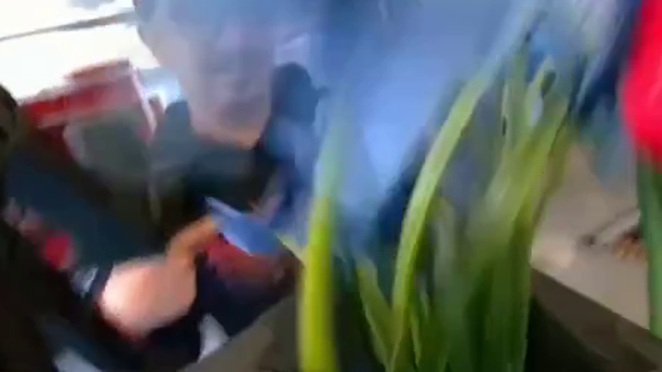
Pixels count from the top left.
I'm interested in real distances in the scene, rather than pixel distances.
Find the distance between point [359, 273] and point [470, 186].
Answer:
~2.3 centimeters.
Estimate how far from the lens point [425, 289] is.
Answer:
~7.6 centimeters.
how far between point [517, 298] and point [487, 304]
Answer:
~0.6 centimeters.
How far would I have to move to get from point [425, 289] to point [350, 215] in a straight line?
Answer:
~1.7 centimeters.
What depth does the camera see point [470, 186] at?
Answer:
~7.5 centimeters.
Tell me the distance between the camera and point [359, 273].
Answer:
~8.0 centimeters.
Let me know the depth of point [487, 304].
Answer:
~7.6 centimeters.
Depth reading at point [350, 215]?
Answer:
~7.9 centimeters.
